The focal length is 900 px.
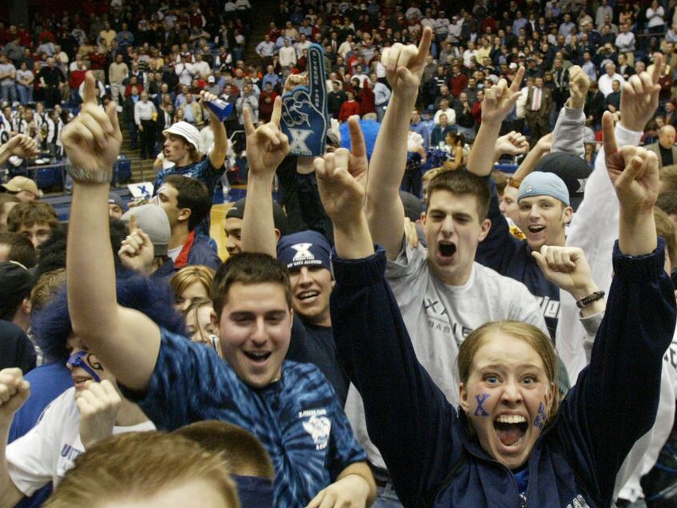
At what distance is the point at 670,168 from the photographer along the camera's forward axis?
487 centimetres

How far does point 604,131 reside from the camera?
9.05 ft

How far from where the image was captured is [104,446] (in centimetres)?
162

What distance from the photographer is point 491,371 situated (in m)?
2.37

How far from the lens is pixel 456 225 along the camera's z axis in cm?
335

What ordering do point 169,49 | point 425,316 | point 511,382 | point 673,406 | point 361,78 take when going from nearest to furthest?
point 511,382
point 673,406
point 425,316
point 361,78
point 169,49

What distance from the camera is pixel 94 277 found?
2110mm

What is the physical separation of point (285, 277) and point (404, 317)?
0.61m

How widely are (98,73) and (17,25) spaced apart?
283 cm

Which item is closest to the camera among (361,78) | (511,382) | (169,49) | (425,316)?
(511,382)

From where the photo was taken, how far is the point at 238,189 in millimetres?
18134

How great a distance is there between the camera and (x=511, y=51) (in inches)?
832

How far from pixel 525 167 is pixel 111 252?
3.89m

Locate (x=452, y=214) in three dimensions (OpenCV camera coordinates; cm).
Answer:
(43, -15, 336)

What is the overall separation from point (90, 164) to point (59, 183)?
1420 cm

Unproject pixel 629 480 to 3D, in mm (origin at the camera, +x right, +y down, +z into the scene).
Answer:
(915, 711, 2806)

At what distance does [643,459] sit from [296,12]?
26.7 meters

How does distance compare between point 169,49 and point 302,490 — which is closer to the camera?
point 302,490

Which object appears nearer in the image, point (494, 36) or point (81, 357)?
point (81, 357)

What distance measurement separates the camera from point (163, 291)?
2.65m

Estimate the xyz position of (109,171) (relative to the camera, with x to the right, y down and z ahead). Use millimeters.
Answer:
(-537, -194, 2129)

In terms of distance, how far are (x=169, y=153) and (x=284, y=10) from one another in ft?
77.8

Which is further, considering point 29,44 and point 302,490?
point 29,44
